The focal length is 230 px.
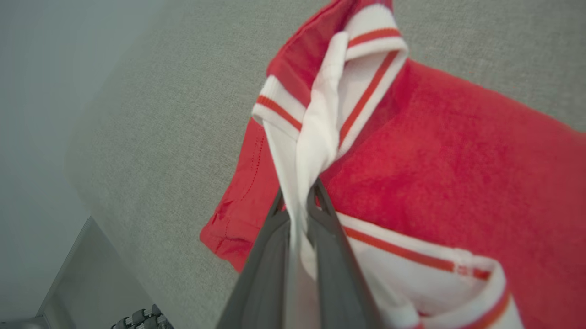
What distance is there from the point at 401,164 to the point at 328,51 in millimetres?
76

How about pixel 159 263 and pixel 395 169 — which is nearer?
pixel 395 169

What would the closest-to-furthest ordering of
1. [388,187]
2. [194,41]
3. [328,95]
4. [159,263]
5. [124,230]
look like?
[328,95]
[388,187]
[159,263]
[124,230]
[194,41]

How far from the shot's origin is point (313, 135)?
0.305ft

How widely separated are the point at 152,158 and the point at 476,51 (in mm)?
297

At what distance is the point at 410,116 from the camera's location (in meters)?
0.135

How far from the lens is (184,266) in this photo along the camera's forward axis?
0.187 meters

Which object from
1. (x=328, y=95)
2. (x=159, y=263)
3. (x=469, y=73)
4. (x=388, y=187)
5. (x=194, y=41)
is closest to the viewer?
(x=328, y=95)

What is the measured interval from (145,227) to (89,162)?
0.164 meters

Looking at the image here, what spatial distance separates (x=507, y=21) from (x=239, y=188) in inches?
8.66

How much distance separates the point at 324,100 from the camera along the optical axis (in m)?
0.093

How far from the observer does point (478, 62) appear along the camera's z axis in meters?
0.145

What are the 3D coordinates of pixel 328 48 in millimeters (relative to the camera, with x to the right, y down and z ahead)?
(14, -46, 90)

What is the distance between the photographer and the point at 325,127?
0.093 m

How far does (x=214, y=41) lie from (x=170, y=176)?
0.168 meters

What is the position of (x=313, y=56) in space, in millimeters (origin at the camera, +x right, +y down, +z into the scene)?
(8, -42, 91)

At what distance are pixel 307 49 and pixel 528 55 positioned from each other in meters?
0.152

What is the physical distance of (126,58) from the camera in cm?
36.3

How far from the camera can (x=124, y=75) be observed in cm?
33.9

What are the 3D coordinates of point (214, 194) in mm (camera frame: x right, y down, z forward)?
(-67, 27, 190)

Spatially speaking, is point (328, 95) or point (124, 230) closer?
point (328, 95)

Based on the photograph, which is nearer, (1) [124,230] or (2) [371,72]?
(2) [371,72]

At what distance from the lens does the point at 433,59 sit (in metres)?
0.157
